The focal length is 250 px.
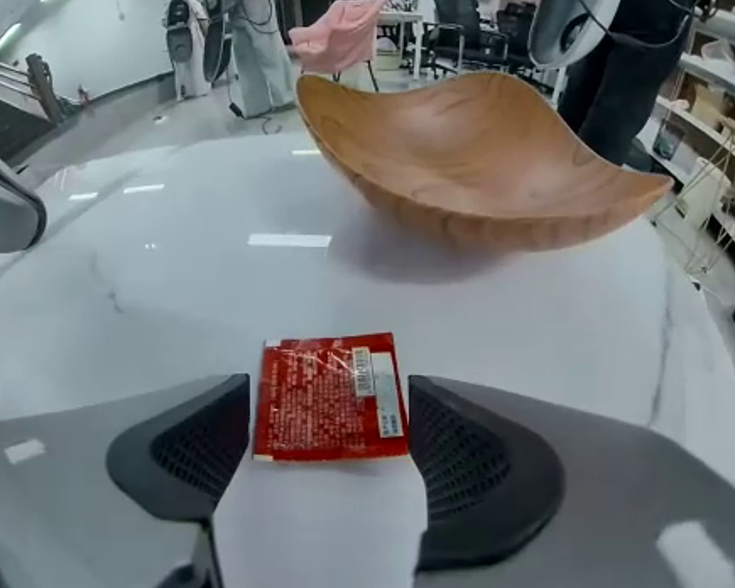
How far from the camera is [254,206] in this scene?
0.20 m

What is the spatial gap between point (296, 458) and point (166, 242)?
19.1 centimetres

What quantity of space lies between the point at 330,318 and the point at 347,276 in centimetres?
3.2

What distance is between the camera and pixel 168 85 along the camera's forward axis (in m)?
2.24

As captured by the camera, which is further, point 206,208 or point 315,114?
point 206,208

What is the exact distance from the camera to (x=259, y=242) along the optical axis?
6.94 inches

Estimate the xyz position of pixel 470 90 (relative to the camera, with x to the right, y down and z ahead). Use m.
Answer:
(0.113, -0.200, 0.206)

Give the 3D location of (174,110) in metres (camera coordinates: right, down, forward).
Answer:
(-2.049, -1.944, 1.825)

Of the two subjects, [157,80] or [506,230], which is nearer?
[506,230]

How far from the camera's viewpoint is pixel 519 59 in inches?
82.43

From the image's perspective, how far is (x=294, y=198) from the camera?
0.682ft

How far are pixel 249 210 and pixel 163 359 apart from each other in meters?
0.14

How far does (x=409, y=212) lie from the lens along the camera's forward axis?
11.6cm

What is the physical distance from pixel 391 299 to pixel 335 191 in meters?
0.12

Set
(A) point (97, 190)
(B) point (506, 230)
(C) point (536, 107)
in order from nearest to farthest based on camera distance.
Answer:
(B) point (506, 230) < (C) point (536, 107) < (A) point (97, 190)

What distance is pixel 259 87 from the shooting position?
1358mm

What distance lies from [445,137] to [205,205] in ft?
0.79

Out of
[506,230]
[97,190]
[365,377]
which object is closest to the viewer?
[506,230]

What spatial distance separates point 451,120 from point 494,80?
0.227ft

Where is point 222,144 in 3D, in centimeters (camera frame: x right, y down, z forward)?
(-19.9, -20.5, 27.9)

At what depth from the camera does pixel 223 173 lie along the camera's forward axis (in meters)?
0.23

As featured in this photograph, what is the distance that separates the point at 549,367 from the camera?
135 mm

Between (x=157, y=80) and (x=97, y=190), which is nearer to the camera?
(x=97, y=190)
